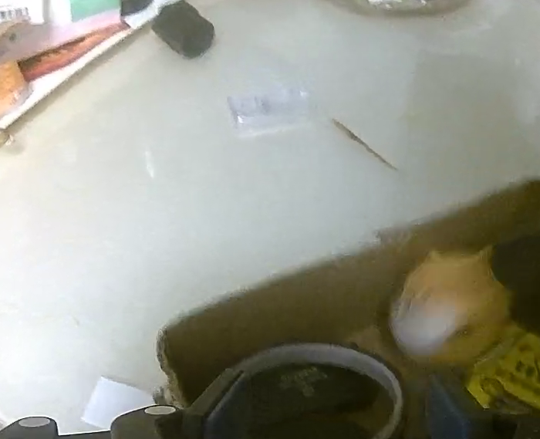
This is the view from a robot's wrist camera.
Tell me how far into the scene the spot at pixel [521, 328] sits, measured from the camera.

11 inches

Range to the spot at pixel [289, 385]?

11 inches

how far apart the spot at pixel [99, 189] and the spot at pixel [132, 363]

6 inches

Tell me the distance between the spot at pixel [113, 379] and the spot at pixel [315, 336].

4 inches

